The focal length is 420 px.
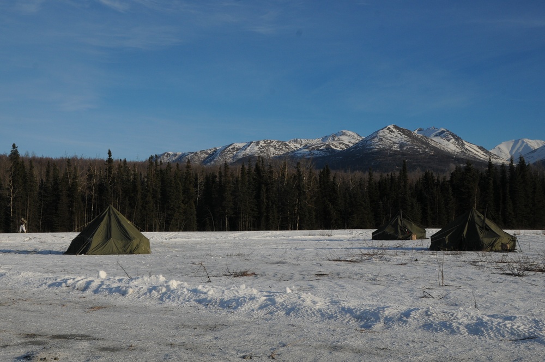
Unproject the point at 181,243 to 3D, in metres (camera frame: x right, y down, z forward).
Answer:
(-6.52, 4.48, 29.94)

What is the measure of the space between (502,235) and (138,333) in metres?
20.8

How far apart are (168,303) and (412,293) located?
525cm

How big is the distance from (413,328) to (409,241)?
26825 millimetres

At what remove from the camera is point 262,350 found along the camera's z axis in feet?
17.3

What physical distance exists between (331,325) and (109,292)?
5327mm

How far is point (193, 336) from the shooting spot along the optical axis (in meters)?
5.93

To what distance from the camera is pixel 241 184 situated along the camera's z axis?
74.4m

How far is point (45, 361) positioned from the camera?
4.80 m

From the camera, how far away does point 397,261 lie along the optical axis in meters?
16.8

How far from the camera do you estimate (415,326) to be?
6.28 metres

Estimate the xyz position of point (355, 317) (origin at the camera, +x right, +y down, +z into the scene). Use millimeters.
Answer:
(1365, 2258, 6895)

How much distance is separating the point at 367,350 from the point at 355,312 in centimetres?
188

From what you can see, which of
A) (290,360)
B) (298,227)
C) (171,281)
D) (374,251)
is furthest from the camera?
(298,227)

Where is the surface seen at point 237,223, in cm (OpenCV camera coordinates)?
(-631, 768, 7481)

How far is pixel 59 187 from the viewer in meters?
69.7

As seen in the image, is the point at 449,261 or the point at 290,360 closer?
the point at 290,360

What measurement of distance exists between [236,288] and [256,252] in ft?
39.8

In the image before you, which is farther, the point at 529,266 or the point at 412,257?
the point at 412,257

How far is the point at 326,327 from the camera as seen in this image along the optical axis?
6.38 meters

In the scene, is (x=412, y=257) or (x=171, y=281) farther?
(x=412, y=257)

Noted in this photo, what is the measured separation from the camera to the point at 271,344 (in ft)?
18.1

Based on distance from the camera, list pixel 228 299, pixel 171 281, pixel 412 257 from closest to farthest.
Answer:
1. pixel 228 299
2. pixel 171 281
3. pixel 412 257
